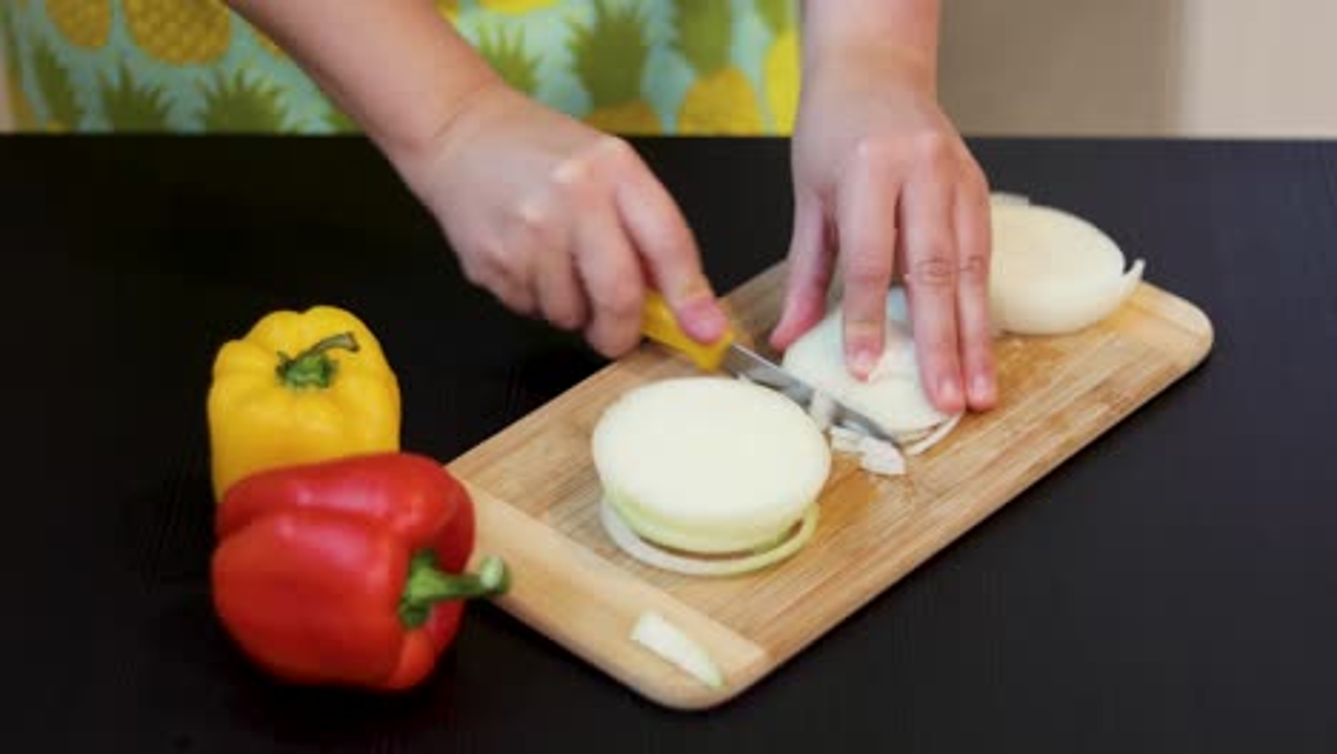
Width of the red bell pepper at [347, 569] greater than 0.05 m? Return a boolean.
Answer:
True
Does the yellow bell pepper at [301, 395] surpass 0.04 m in width? Return a boolean.
Answer:
True
Please check if the onion at [709, 464]'s width goes beyond 0.15 m. Return a boolean.
Answer:
False
